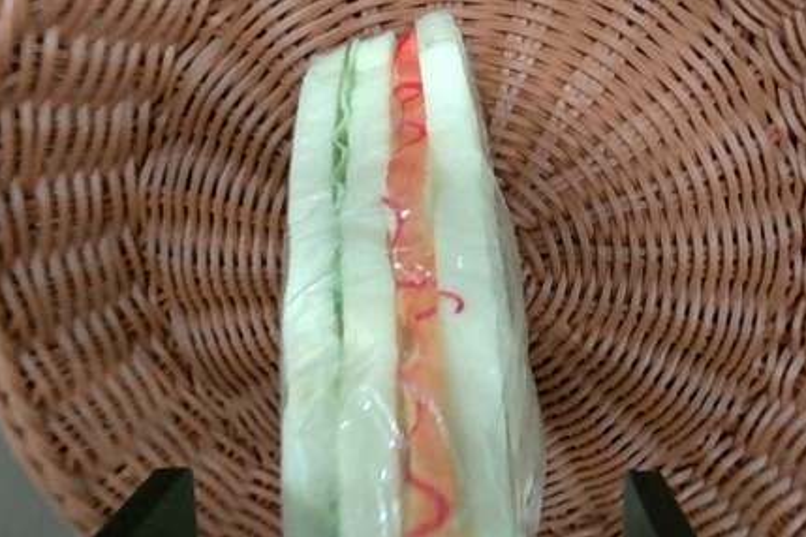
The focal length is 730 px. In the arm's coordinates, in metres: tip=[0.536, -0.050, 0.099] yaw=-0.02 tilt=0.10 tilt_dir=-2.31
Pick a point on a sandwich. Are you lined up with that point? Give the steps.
Sandwich: at (404, 352)
Where the gripper would land: (415, 481)
Error right in the image ≈ -0.001 m
Error up in the image ≈ 0.032 m
Image right, in the arm's axes = (cos(yaw), sin(yaw)) = (cos(-0.02), sin(-0.02)) = (1.000, -0.020)
Image up, in the arm's axes = (-sin(yaw), cos(yaw)) = (0.020, 1.000)
Move = error right × image right + error up × image up = -0.001 × (1.000, -0.020) + 0.032 × (0.020, 1.000) = (0.000, 0.032) m
Goal = tip + move = (0.536, -0.050) + (0.000, 0.032) = (0.536, -0.018) m
Distance to move = √(0.000² + 0.032²) = 0.032 m
Lined up (within 0.02 m)? 0.032 ≥ 0.02, so no
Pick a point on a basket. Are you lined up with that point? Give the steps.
Basket: at (765, 164)
Where the gripper would land: (415, 481)
Error right in the image ≈ 0.100 m
Error up in the image ≈ 0.061 m
Image right, in the arm's axes = (cos(yaw), sin(yaw)) = (cos(-0.02), sin(-0.02)) = (1.000, -0.020)
Image up, in the arm's axes = (-sin(yaw), cos(yaw)) = (0.020, 1.000)
Move = error right × image right + error up × image up = 0.100 × (1.000, -0.020) + 0.061 × (0.020, 1.000) = (0.101, 0.059) m
Goal = tip + move = (0.536, -0.050) + (0.101, 0.059) = (0.637, 0.009) m
Distance to move = √(0.101² + 0.059²) = 0.117 m
Lined up (within 0.02 m)? 0.117 ≥ 0.02, so no
